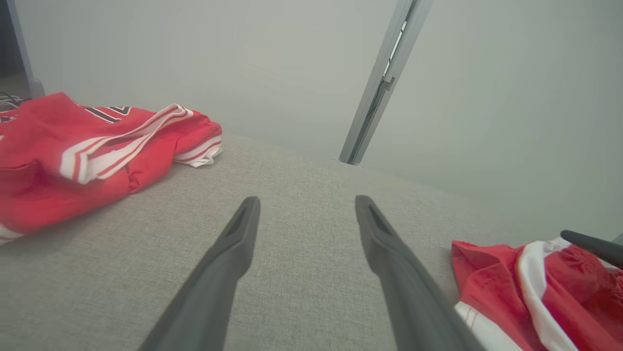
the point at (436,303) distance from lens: 60 mm
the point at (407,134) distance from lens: 679 mm
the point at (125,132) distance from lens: 266 mm
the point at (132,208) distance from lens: 212 mm
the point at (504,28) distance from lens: 529 mm
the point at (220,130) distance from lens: 315 mm
